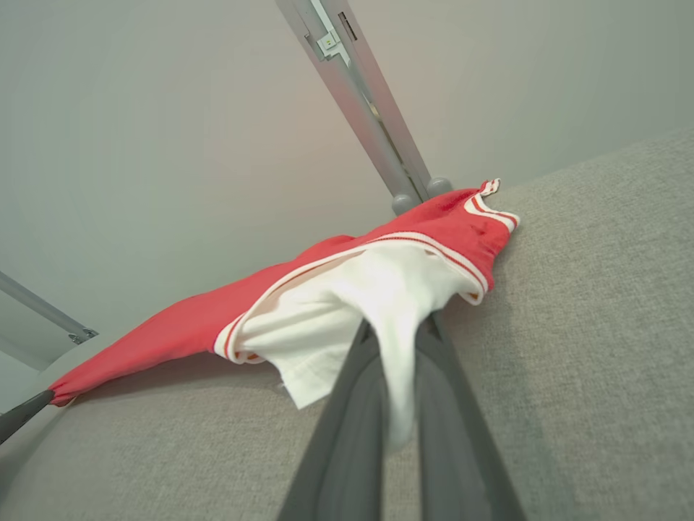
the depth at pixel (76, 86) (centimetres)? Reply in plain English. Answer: Pixel (76, 86) sits about 56.5 cm away.
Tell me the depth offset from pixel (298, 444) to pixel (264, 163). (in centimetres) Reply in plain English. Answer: Around 42.3 cm deeper.
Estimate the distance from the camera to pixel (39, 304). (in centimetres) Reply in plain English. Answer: That's 97.6 cm.
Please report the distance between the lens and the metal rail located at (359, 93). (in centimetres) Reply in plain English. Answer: That's 50.4 cm.
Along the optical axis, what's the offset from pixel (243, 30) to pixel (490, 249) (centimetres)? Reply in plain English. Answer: -28.6 cm, approximately.
